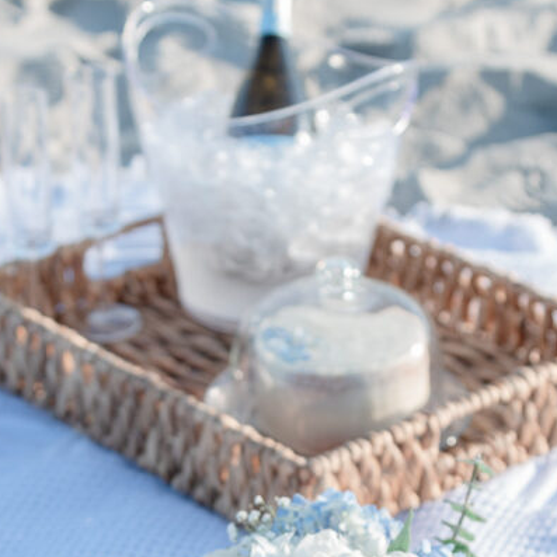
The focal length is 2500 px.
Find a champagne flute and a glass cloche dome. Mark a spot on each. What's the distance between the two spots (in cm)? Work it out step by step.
Champagne flute: pixel (98, 185), depth ≈ 211.7 cm
Glass cloche dome: pixel (333, 361), depth ≈ 190.9 cm
Offset across the image ≈ 25.0 cm
Depth offset = 211.7 − 190.9 = 20.8 cm
Distance = √(offset across the image² + depth offset²) = √(25.0² + 20.8²) = 32.5 cm
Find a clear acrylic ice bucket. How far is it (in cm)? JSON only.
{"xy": [256, 171], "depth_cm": 204.2}
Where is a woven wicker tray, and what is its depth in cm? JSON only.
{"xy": [232, 460], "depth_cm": 188.2}
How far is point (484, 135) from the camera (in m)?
2.701
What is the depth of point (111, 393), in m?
1.983
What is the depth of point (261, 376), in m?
1.939
